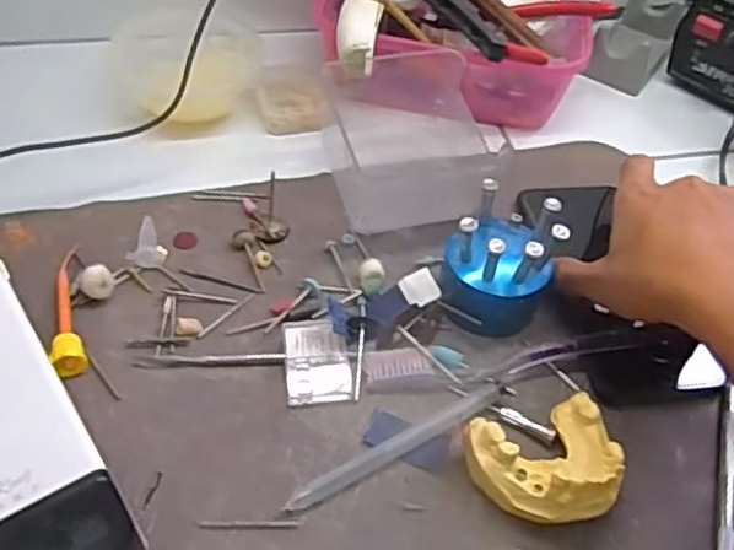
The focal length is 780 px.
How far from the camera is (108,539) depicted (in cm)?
28.9

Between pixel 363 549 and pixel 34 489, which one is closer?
pixel 34 489

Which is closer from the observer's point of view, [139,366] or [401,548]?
[401,548]

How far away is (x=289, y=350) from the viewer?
1.335 ft

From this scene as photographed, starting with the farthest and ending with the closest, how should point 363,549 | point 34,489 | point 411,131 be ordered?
point 411,131 → point 363,549 → point 34,489

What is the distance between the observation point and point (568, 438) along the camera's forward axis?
0.385m

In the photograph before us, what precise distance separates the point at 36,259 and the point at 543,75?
35.7 cm

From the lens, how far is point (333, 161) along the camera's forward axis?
0.521 m

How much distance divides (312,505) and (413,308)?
4.56 inches

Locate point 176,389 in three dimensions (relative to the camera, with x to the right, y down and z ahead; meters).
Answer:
(-0.098, 0.059, 0.398)

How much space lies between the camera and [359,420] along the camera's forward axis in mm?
393

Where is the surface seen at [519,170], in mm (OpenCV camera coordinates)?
(106, -73, 541)

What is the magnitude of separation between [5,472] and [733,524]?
0.322 metres

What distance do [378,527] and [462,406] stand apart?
7.7 centimetres

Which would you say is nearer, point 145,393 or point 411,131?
point 145,393

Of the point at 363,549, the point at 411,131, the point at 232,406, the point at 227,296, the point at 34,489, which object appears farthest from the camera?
the point at 411,131

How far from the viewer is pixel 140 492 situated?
355mm

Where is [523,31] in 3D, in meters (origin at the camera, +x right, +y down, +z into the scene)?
(0.109, -0.170, 0.542)

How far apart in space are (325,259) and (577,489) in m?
0.198

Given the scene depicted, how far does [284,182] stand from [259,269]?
0.079 metres

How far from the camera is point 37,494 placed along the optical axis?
28.4 centimetres

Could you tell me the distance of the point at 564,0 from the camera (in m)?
0.554

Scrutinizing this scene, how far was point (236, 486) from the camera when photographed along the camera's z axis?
36.3cm
